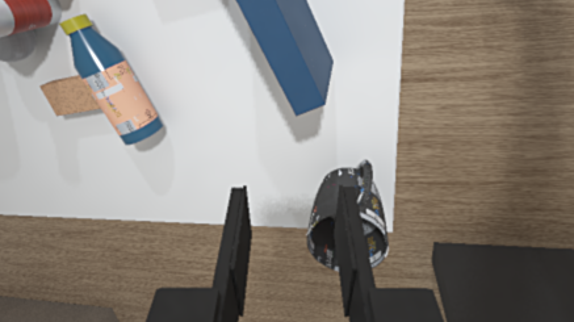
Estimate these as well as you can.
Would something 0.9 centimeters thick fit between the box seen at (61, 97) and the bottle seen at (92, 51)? No.
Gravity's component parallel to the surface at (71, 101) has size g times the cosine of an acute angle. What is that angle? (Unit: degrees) 90 deg.
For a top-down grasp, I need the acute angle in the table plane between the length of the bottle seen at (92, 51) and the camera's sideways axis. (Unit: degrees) 68 deg.
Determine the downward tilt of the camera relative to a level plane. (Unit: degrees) 56 deg.
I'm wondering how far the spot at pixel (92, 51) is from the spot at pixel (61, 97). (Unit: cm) 10.9 centimeters.
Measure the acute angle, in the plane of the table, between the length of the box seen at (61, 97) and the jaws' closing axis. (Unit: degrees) 12 deg.
